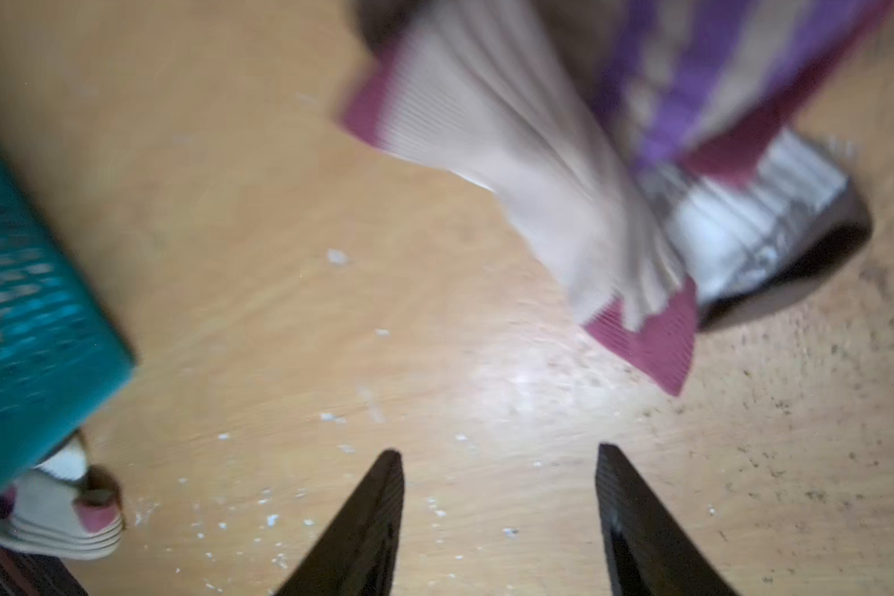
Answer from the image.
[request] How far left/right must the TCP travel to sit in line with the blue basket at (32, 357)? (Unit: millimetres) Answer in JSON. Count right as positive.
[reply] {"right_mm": -295}
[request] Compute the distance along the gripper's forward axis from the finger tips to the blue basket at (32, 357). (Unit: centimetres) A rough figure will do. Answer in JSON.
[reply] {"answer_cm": 13}
